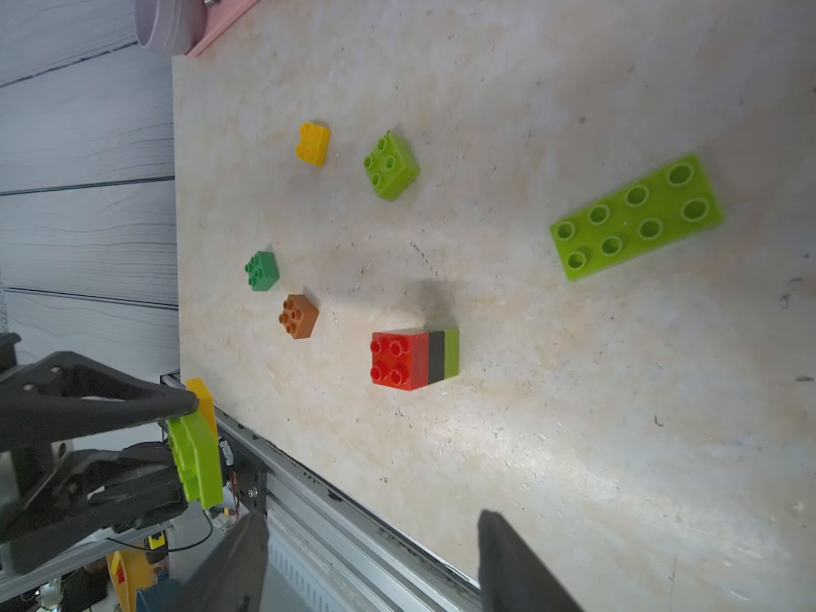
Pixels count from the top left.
Q: To get the long studded lime brick near x=667, y=207 more centred, should the arm rotate the camera a bit left?
A: no
Q: Pushing it toward the image centre, which direction does the lime green long brick near x=194, y=444 go: left or right?
A: right
Q: Project the centers of the lime green long brick near x=194, y=444 and the long studded lime brick near x=667, y=207 onto the image's horizontal axis. Which end of the resulting interval, right or left, comes from the lime green long brick near x=194, y=444?
A: left
